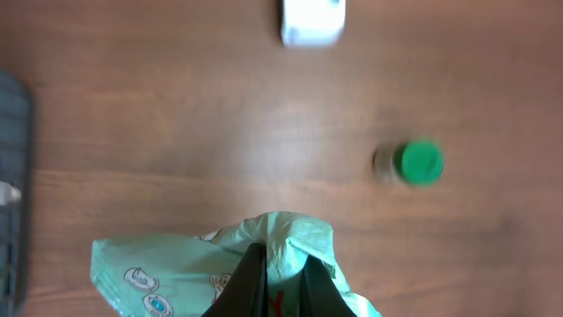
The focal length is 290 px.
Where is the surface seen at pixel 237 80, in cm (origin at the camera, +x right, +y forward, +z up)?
(-7.0, 44.4, 12.3)

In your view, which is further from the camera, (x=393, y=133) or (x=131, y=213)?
(x=393, y=133)

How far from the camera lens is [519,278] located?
1.700 feet

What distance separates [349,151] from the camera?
472 mm

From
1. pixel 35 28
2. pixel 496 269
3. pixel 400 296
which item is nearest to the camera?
pixel 35 28

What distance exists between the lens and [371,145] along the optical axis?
47.9cm

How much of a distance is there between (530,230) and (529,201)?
54 millimetres

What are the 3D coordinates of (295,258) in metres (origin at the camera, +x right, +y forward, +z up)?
(0.003, 0.077, -0.027)

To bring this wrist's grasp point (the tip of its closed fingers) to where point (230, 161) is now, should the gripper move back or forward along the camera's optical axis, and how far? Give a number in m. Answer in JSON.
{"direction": "forward", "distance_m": 0.342}

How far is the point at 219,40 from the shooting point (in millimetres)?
442

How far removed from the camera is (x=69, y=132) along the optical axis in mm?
399

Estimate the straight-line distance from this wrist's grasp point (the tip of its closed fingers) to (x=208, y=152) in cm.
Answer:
35.8

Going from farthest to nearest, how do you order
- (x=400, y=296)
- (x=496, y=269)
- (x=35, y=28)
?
(x=496, y=269), (x=400, y=296), (x=35, y=28)

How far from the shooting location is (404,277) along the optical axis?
480 mm

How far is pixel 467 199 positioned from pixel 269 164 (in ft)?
1.185

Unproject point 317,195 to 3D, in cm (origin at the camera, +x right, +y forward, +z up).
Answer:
(5.5, 45.9, -5.7)

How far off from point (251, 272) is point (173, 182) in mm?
381

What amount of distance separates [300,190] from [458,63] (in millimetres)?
373

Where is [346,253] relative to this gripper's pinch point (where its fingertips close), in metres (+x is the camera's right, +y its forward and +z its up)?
(0.104, 0.369, -0.118)

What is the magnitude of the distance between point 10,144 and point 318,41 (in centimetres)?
43.4

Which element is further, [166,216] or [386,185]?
[386,185]

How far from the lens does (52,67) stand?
0.399 meters

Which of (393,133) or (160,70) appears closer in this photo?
(160,70)

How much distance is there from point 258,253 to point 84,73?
17.72 inches

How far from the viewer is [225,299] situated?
60 mm

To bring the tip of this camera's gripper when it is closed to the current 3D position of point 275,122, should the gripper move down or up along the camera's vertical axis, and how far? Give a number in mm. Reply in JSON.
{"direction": "up", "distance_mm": 92}

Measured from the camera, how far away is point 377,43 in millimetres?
489
